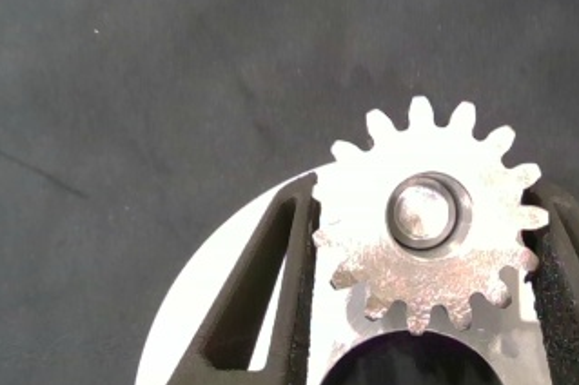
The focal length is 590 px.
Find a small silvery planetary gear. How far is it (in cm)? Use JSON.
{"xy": [425, 213], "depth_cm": 11.0}
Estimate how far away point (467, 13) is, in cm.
15.4
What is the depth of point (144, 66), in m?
0.15
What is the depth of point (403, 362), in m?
0.15
